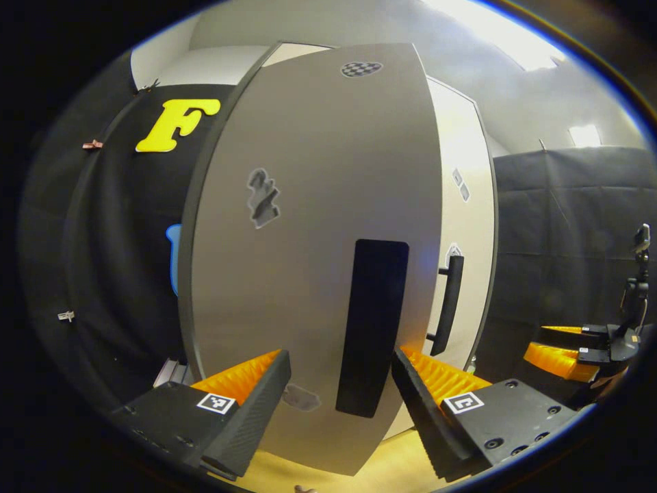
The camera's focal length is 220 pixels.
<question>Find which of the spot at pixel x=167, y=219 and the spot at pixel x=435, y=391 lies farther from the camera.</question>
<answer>spot at pixel x=167, y=219</answer>
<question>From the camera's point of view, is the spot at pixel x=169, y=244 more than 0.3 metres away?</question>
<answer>yep</answer>
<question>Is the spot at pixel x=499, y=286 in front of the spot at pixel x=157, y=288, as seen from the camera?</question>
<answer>nope</answer>
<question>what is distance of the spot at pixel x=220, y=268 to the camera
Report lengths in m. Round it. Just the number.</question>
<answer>0.17</answer>
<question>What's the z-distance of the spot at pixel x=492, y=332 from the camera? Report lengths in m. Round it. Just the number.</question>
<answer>0.79</answer>
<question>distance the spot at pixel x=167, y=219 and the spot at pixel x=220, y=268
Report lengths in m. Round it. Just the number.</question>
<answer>0.65</answer>
